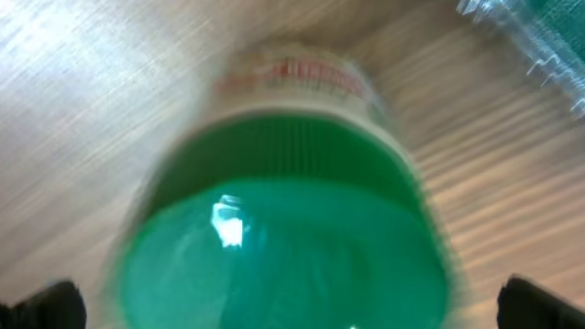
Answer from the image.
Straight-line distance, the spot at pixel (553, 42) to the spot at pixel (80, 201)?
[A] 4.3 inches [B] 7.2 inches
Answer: [B] 7.2 inches
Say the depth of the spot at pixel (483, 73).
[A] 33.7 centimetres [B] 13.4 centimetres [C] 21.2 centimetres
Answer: [B] 13.4 centimetres
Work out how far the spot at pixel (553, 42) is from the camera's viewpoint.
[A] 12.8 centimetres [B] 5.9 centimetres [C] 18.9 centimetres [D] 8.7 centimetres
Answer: [A] 12.8 centimetres
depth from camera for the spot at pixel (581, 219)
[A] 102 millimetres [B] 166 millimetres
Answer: [B] 166 millimetres
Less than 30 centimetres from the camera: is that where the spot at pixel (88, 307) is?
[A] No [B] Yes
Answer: [B] Yes
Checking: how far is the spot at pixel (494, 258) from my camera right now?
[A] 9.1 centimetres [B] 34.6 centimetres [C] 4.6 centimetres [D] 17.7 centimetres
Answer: [D] 17.7 centimetres
